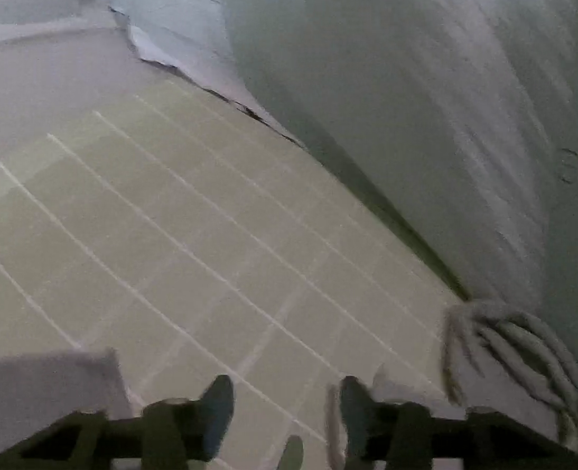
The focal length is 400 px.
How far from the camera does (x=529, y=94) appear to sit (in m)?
0.240

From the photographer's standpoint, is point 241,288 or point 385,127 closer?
point 241,288

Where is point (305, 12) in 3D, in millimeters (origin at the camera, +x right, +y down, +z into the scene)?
(13, -182, 282)

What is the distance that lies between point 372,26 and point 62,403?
0.317m

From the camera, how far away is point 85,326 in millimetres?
180

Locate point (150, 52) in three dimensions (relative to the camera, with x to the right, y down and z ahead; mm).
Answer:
(-132, -182, 337)

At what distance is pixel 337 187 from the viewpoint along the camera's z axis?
0.349m

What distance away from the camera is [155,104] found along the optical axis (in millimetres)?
306

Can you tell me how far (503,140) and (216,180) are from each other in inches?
8.84

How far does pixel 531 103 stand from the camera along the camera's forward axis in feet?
0.799

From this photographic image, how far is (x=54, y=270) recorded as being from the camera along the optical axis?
0.188 metres

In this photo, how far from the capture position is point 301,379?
22.2 centimetres

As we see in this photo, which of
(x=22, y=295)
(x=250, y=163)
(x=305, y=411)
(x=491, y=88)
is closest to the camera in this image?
(x=22, y=295)

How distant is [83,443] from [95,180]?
20.3 centimetres

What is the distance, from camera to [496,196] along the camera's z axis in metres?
0.295

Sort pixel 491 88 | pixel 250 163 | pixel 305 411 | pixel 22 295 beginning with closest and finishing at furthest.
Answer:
1. pixel 22 295
2. pixel 305 411
3. pixel 491 88
4. pixel 250 163

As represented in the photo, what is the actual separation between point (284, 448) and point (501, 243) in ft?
0.832

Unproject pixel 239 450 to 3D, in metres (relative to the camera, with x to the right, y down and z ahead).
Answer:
(-0.026, 0.111, 0.179)

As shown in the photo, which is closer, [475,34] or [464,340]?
[475,34]

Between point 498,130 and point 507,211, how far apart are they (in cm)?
7.2

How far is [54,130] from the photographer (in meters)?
0.241

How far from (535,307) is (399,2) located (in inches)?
11.78

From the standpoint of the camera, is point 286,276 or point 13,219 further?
point 286,276
